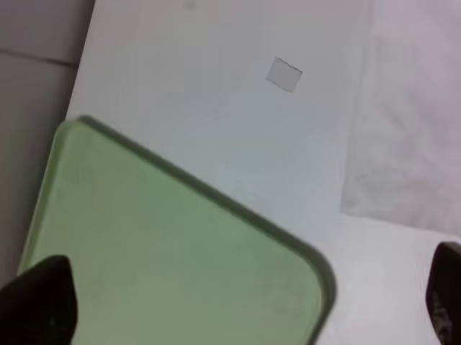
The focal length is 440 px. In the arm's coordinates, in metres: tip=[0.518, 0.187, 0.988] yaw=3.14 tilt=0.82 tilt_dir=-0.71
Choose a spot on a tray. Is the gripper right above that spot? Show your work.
Tray: pixel (179, 251)
Spot straight below the gripper: (447, 242)
Offset right in the picture ≈ -0.242 m
Offset up in the picture ≈ -0.016 m
Picture right, in the arm's axes = (cos(yaw), sin(yaw)) = (cos(3.14), sin(3.14)) = (-1.000, 0.002)
Picture up, in the arm's axes = (-sin(yaw), cos(yaw)) = (-0.002, -1.000)
Move = offset right × picture right + offset up × picture up = -0.242 × (-1.000, 0.002) + (-0.016) × (-0.002, -1.000) = (0.242, 0.016) m
Target = tip + move = (0.518, 0.187) + (0.242, 0.016) = (0.760, 0.203) m
Distance to move = √(0.242² + 0.016²) = 0.243 m
Lined up (within 0.02 m)? 0.243 ≥ 0.02, so no
